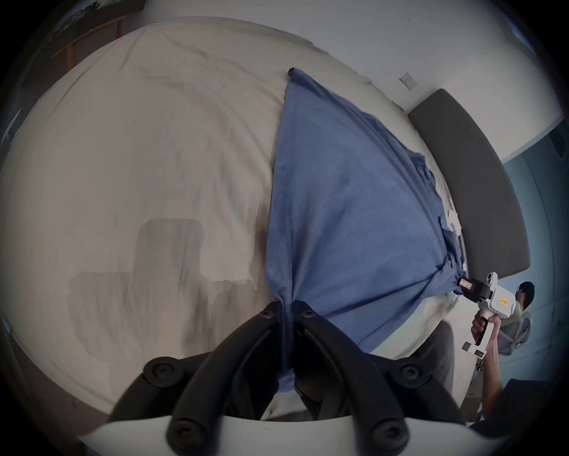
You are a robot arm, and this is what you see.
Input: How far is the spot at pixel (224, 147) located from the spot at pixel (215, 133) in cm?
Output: 2.4 cm
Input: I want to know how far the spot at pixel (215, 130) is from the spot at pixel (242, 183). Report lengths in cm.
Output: 7.3 cm
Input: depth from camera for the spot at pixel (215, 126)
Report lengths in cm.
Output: 15.7 cm
